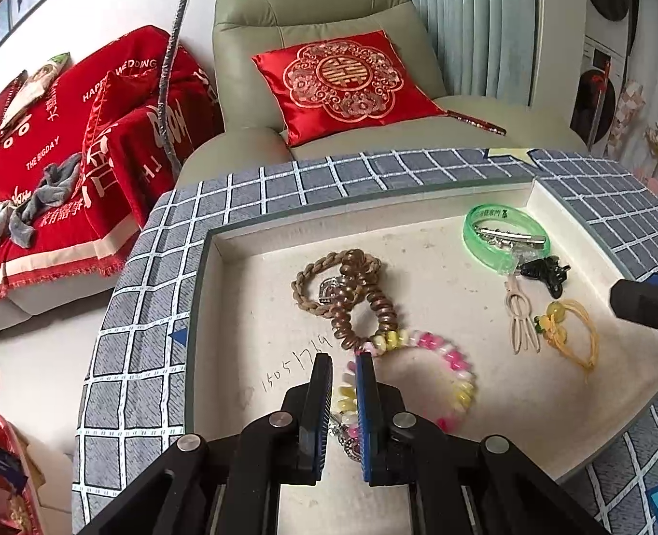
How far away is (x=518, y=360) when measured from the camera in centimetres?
14.2

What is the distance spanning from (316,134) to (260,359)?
1.973 feet

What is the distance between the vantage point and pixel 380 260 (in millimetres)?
198

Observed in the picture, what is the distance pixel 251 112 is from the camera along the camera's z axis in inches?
31.39

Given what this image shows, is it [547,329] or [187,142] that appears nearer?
[547,329]

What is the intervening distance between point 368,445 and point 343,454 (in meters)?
0.070

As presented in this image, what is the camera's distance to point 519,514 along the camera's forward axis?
0.114 ft

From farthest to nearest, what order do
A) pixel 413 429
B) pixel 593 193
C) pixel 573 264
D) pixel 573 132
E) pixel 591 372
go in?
pixel 573 132 > pixel 593 193 > pixel 573 264 > pixel 591 372 > pixel 413 429

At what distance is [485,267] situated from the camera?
19.2 centimetres

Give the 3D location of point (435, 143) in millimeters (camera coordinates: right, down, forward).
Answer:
(215, -259, 548)

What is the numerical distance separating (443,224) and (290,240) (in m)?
0.123

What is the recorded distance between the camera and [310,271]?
0.204m

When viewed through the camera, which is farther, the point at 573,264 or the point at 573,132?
the point at 573,132

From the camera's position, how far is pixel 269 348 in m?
0.170

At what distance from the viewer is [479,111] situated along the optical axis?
2.161 feet

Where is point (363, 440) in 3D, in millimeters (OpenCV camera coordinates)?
(9, 46, 70)

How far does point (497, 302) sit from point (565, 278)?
6.1 cm

